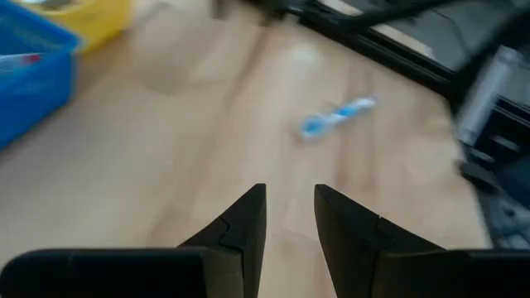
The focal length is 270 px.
Query: Along the gripper's pointing direction, would the blue bin near (37,87) lie beyond a 0.04 metres advance? Return a boolean.
Result: true
Query: To center the gripper on the blue bin near (37,87), go left or right?
Result: left
